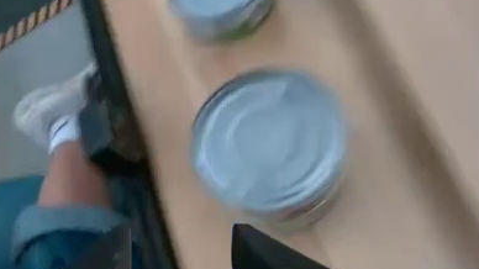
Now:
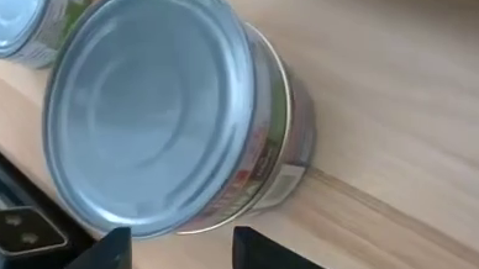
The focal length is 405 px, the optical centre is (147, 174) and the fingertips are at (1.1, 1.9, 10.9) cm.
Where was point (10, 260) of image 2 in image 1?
[109, 148]
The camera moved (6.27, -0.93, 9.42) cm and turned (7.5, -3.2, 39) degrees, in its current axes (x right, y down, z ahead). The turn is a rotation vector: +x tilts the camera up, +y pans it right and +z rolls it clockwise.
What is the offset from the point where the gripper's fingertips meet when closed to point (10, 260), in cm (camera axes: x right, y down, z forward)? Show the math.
Match in image 1: (109, 148)
Lens distortion: small
Corrected for the turn = (109, 148) rotated by (-7.5, 3.2, -39) degrees = (139, 219)
Disparity in x = 139 - 10 = 129 px
Pixels from centre = 139 - 147 = -8 px
Depth = (focal length · move right - pixels from centre · move ahead) / disparity = (405 · 6.27 - (-8) · 9.42) / 129 = (2539.35 - (-75.36)) / 129 = 2614.71 / 129 = 20.3 cm
Right of the camera = (x - centre x) · depth / focal length = (10 - 147) · 20.3 / 405 = -6.9 cm
Down from the camera = (y - centre y) · depth / focal length = (260 - 174) · 20.3 / 405 = 4.3 cm
From the fingertips = (right, down, depth) - fingertips = (-6.9, 4.3, 20.3) - (1.1, 1.9, 10.9) = (-8.0, 2.4, 9.4) cm
Between the fingers? no
